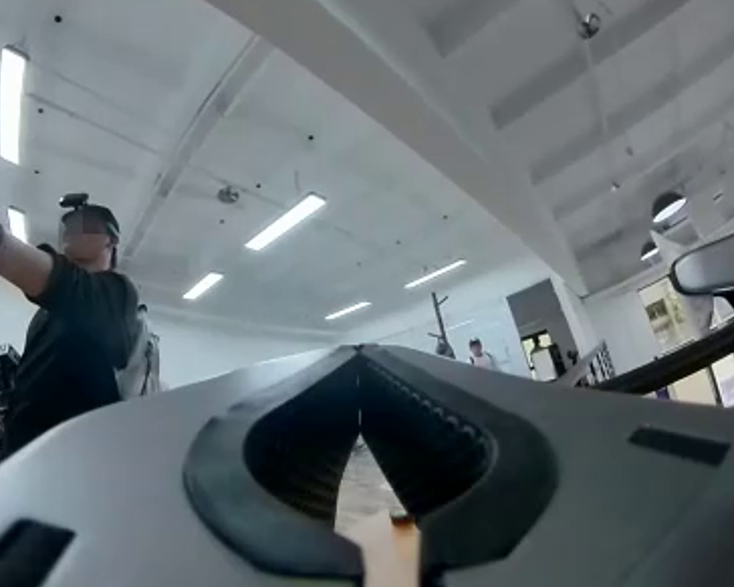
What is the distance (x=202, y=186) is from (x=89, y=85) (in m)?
1.762

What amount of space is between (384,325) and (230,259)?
3.820 meters

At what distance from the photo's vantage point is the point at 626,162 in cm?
404.1

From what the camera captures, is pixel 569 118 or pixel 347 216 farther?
pixel 347 216

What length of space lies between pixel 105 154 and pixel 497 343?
6.543 metres

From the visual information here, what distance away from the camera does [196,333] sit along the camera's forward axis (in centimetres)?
599.1

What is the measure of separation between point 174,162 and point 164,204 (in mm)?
887

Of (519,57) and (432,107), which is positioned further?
(519,57)

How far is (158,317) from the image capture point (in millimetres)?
5486

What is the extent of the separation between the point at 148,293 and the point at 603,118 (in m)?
8.175

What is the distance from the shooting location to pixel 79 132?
202.5 cm

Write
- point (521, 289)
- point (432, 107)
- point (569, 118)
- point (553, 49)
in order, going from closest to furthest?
1. point (432, 107)
2. point (553, 49)
3. point (569, 118)
4. point (521, 289)

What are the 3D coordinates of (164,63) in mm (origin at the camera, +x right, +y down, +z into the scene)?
(-1659, -1725, 1671)

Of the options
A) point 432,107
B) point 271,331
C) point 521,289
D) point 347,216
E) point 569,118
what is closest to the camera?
point 432,107

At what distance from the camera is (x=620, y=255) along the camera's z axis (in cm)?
605.4

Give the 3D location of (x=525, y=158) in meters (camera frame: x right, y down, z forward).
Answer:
(2.297, -1.809, 3.751)

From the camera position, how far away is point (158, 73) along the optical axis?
173.5 centimetres

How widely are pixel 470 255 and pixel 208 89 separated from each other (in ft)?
18.298

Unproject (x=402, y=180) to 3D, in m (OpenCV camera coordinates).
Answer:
(0.489, -1.505, 3.888)

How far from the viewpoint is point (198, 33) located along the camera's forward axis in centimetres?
151.9

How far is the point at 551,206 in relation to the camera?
5.029m

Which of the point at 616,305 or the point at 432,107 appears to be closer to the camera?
the point at 432,107

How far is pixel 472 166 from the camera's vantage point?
154.5 centimetres
